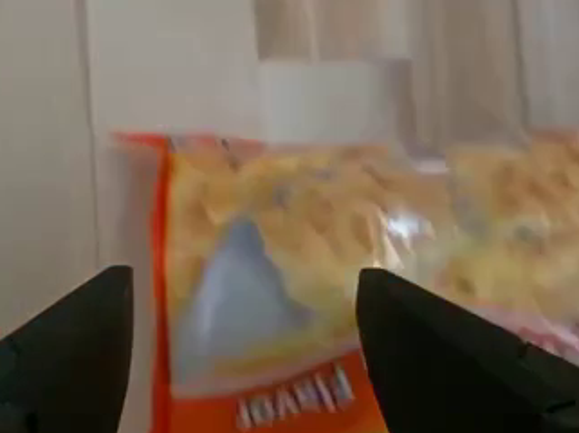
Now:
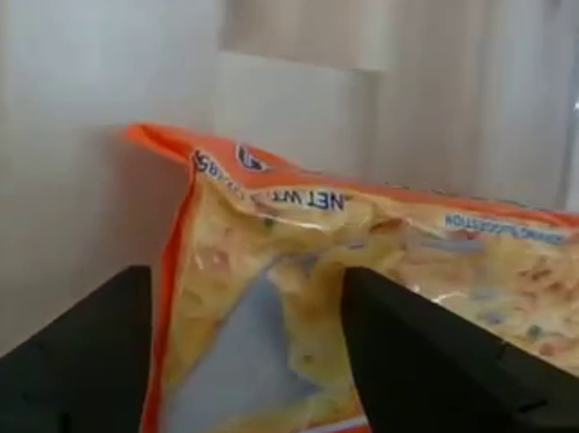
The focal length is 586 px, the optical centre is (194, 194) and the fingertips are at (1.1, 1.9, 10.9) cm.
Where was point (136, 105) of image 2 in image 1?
[187, 114]
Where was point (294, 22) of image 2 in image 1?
[321, 28]
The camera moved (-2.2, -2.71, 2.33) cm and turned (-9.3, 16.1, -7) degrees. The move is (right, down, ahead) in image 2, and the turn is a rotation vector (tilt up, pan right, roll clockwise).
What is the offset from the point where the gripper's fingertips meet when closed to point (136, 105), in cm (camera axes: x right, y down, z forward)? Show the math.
Same point in image 1: (187, 114)
Lens distortion: small
Without the rotation = (187, 114) rotated by (9.3, -16.1, 7) degrees = (31, -3)
Shift in y = -3 − 105 = -108 px
Pixels from centre = -3 − 194 = -197 px
Depth = (focal length × move down − pixels from centre × move ahead) / shift = (586 × (-2.71) − (-197) × 2.33) / (-108) = (-1588.06 − (-459.01)) / (-108) = -1129.05 / (-108) = 10.5 cm
Right of the camera = (x − centre x) × depth / focal length = (136 − 194) × 10.5 / 586 = -1.0 cm
Down from the camera = (y − centre y) × depth / focal length = (105 − 194) × 10.5 / 586 = -1.6 cm
Offset = (right, down, depth) − fingertips = (-1.0, -1.6, 10.5) − (1.1, 1.9, 10.9) = (-2.1, -3.5, -0.4) cm
Would closing now pinch that exact spot? no
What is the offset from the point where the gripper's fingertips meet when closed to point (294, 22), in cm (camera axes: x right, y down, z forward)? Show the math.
Same point in image 1: (321, 28)
Lens distortion: small
Without the rotation = (321, 28) rotated by (9.3, -16.1, 7) degrees = (183, -67)
Shift in x = 183 − 294 = -111 px
Pixels from centre = 183 − 194 = -11 px
Depth = (focal length × move right − pixels from centre × move ahead) / shift = (586 × (-2.2) − (-11) × 2.33) / (-111) = (-1289.2 − (-25.63)) / (-111) = -1263.57 / (-111) = 11.4 cm
Right of the camera = (x − centre x) × depth / focal length = (294 − 194) × 11.4 / 586 = 1.9 cm
Down from the camera = (y − centre y) × depth / focal length = (22 − 194) × 11.4 / 586 = -3.3 cm
Offset = (right, down, depth) − fingertips = (1.9, -3.3, 11.4) − (1.1, 1.9, 10.9) = (0.8, -5.2, 0.5) cm
Would closing now pinch that exact spot? no
